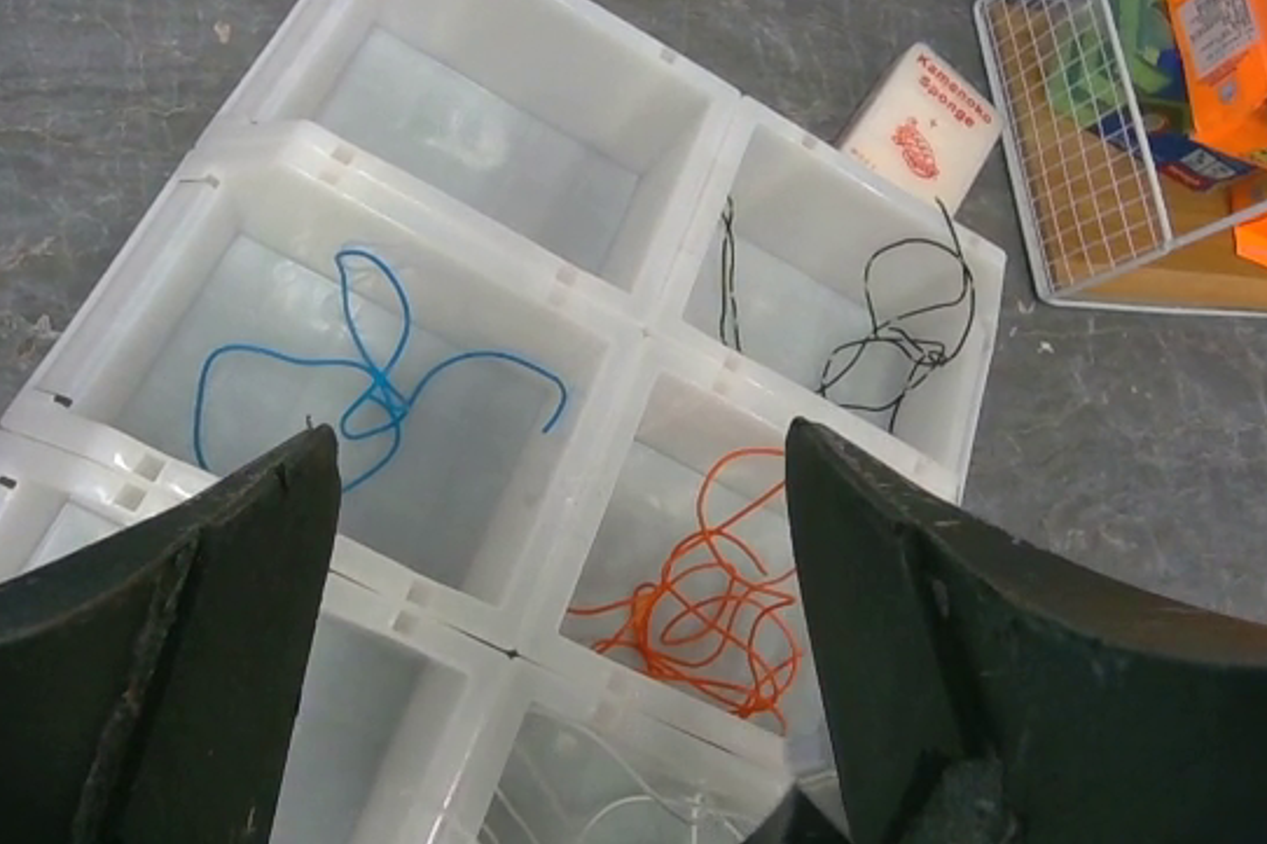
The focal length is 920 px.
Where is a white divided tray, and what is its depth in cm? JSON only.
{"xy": [447, 125], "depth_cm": 41.4}
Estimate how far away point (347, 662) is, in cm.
33.7
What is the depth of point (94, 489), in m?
0.253
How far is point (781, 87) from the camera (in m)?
0.495
